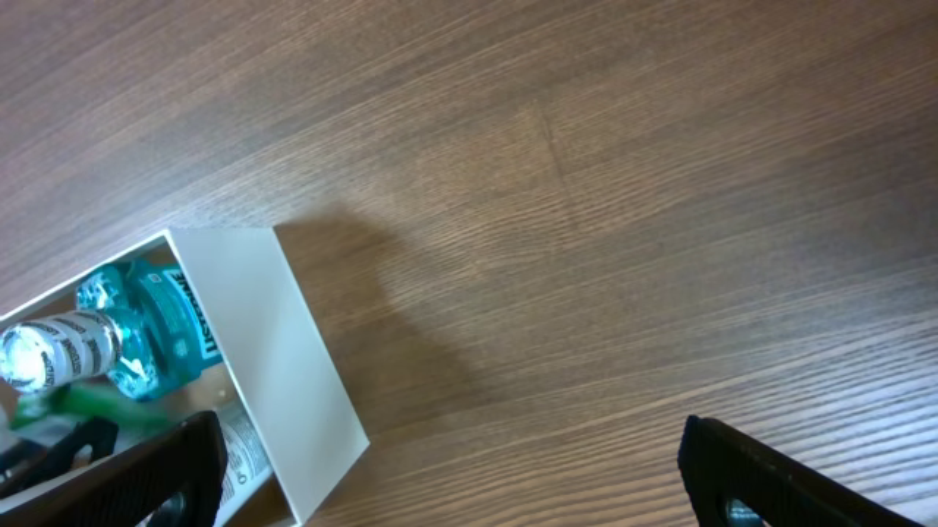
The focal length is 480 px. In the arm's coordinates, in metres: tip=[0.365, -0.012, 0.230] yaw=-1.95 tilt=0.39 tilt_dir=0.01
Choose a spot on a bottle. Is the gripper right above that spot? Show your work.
Bottle: at (135, 335)
Spot straight below the gripper: (521, 288)
Gap right in the picture ≈ -0.185 m
Gap up in the picture ≈ -0.012 m
Picture right, in the arm's axes = (cos(yaw), sin(yaw)) = (cos(-1.95), sin(-1.95)) = (-0.370, -0.929)
Picture up, in the arm's axes = (-sin(yaw), cos(yaw)) = (0.929, -0.370)
Move = gap right × picture right + gap up × picture up = -0.185 × (-0.370, -0.929) + (-0.012) × (0.929, -0.370) = (0.057, 0.176) m
New position = tip + move = (0.365, -0.012) + (0.057, 0.176) = (0.422, 0.164) m
Distance to move = √(0.057² + 0.176²) = 0.185 m
Lined up (within 0.02 m)? 0.185 ≥ 0.02, so no
